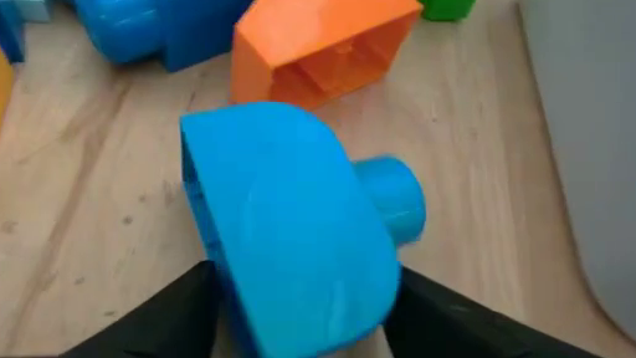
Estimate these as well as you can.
What distance lies between the green brick and the tips of the gripper in m? Format: JSON
Answer:
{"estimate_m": 0.138}
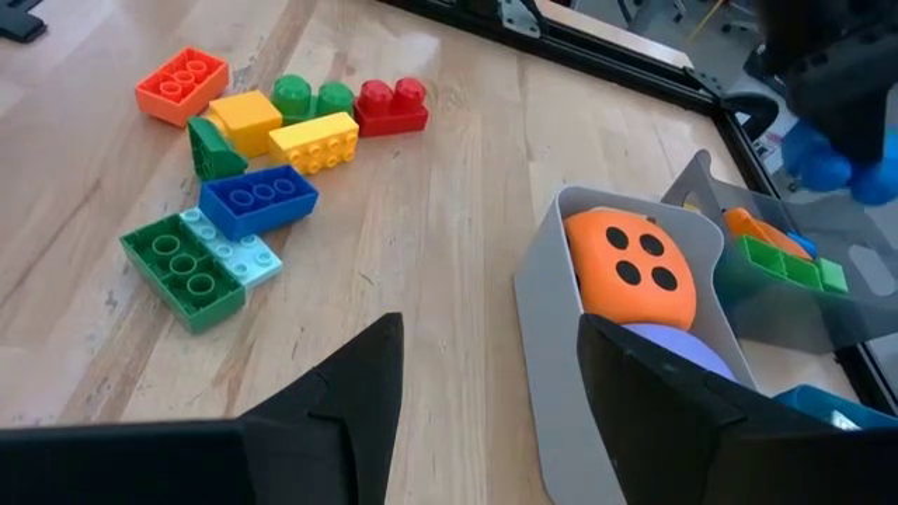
What distance lies between the green brick located at (204, 295) and the tips of the gripper in m? Format: JSON
Answer:
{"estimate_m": 0.195}
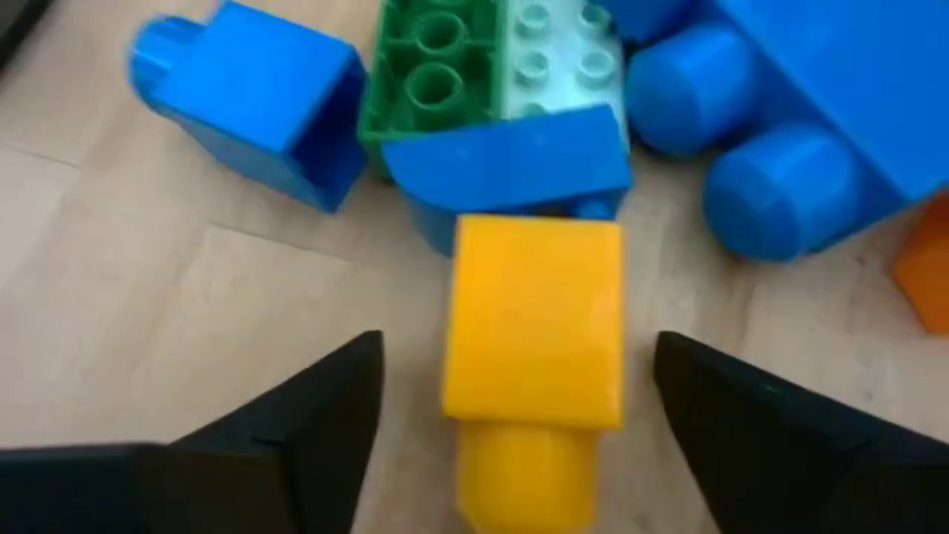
What distance lies between the green brick located at (433, 91) and the tips of the gripper in m? Format: JSON
Answer:
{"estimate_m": 0.067}
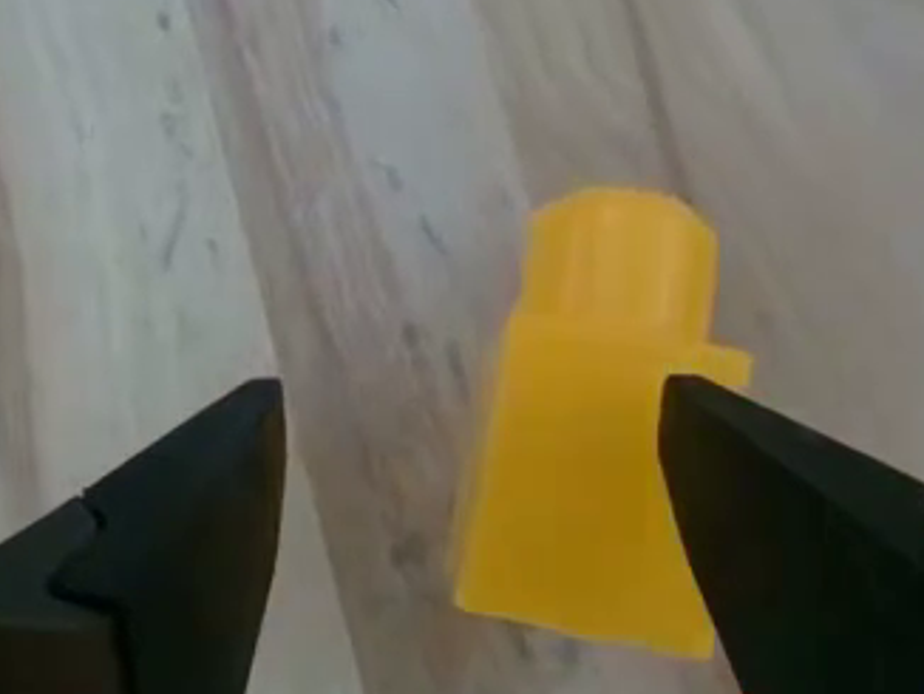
What distance lies between the small yellow plastic brick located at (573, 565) and the tips of the gripper in m? Format: JSON
Answer:
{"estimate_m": 0.026}
